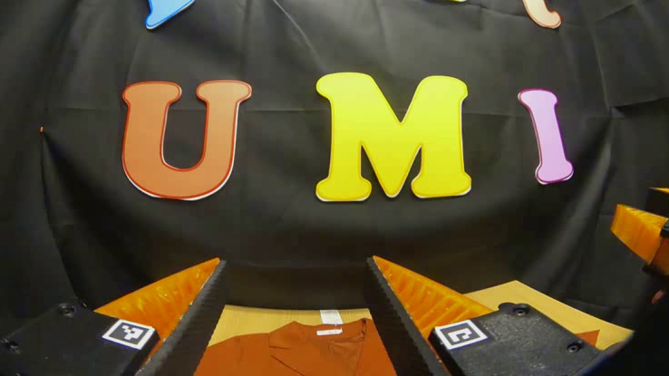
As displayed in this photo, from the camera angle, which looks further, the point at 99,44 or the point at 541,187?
the point at 541,187

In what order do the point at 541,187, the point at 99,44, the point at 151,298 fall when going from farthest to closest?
the point at 541,187
the point at 99,44
the point at 151,298

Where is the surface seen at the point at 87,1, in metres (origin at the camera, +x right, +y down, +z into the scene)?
(-0.693, -0.565, 0.415)

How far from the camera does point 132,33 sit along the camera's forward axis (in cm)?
50.0

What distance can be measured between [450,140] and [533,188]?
310mm

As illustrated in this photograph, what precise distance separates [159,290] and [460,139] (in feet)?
2.077

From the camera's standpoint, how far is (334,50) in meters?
0.564

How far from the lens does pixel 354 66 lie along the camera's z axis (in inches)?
22.46

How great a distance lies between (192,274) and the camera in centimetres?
12.6

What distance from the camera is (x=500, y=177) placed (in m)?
0.621

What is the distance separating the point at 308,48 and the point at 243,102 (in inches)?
7.80

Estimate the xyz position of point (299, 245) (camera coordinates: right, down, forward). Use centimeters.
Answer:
(-7.1, 13.9, 60.3)

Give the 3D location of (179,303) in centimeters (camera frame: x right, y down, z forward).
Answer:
(-6.1, 5.7, 9.8)

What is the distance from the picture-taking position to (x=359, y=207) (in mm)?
597

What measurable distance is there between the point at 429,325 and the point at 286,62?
60.1 cm

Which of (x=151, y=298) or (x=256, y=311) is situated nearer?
(x=151, y=298)

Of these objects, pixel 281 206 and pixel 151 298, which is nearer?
pixel 151 298

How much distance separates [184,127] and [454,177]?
23.69 inches

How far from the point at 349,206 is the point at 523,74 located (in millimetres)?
590

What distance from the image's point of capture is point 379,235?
0.611 metres

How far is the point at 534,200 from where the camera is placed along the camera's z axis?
2.148 ft

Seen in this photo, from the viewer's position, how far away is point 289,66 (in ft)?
1.824

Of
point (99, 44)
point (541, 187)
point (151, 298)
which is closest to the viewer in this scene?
point (151, 298)
